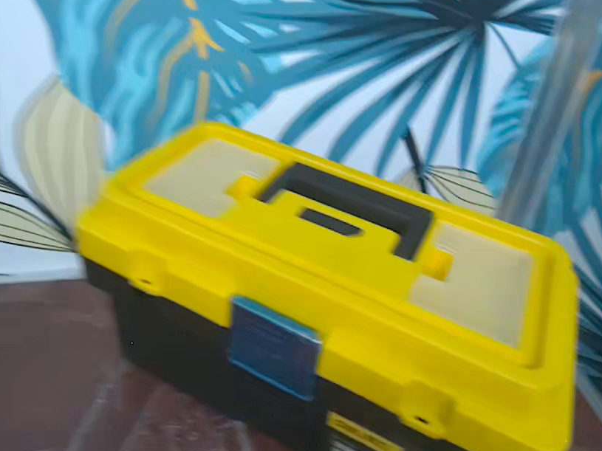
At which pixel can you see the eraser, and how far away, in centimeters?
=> Eraser not found.
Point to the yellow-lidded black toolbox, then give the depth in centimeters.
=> <332, 307>, 30.7 centimeters
